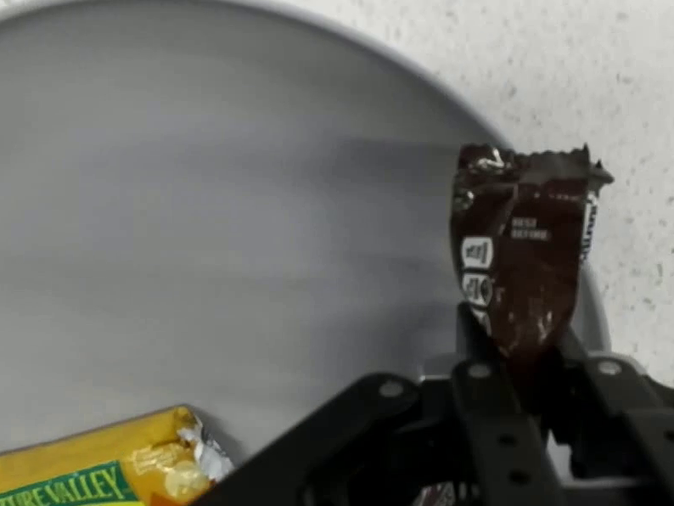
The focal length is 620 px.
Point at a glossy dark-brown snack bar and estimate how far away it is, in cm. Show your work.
Position in the image: (528, 243)
Edges: (452, 247), (578, 283)
Size in the image = sqrt((578 - 452)^2 + (283 - 247)^2) = 131 px
True size: about 2.8 cm
Distance from the camera = focal length * true size / size in the image = 620 * 2.8 / 131 = 13.3 cm
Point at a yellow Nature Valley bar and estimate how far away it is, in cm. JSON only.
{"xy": [68, 497], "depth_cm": 21.2}
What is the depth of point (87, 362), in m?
0.220
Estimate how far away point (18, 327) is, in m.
0.215
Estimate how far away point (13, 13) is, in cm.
15.9
